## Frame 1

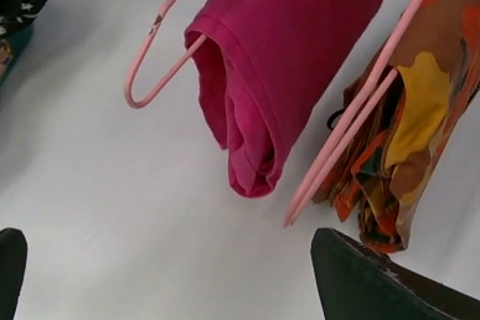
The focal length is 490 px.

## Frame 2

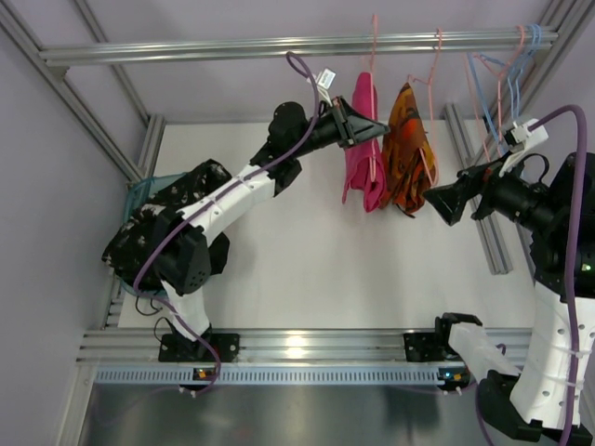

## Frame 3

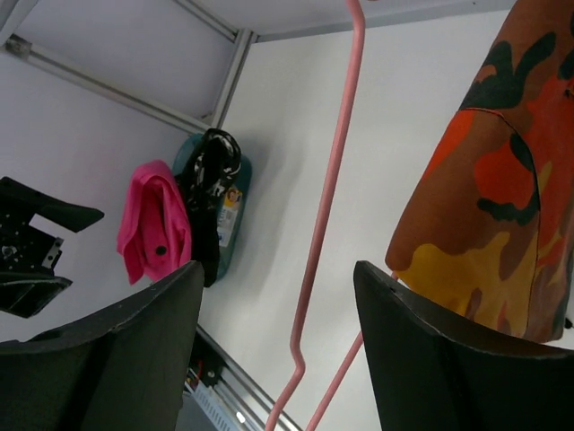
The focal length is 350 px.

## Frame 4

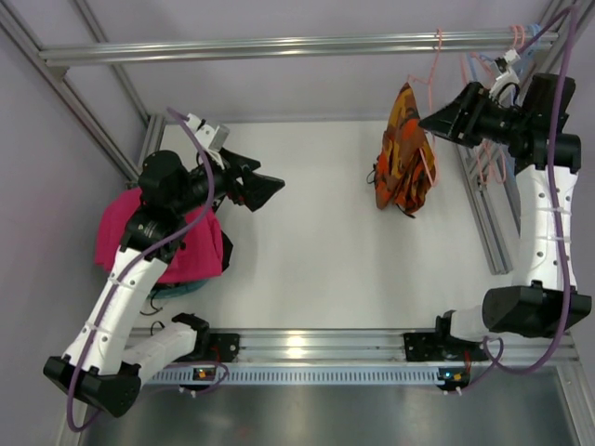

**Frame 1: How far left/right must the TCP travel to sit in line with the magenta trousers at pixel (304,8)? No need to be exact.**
Right 0.09 m.

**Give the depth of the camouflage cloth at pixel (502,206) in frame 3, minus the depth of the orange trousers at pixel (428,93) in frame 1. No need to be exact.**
-0.08 m.

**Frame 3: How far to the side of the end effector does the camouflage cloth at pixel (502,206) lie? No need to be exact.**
Right 0.13 m.

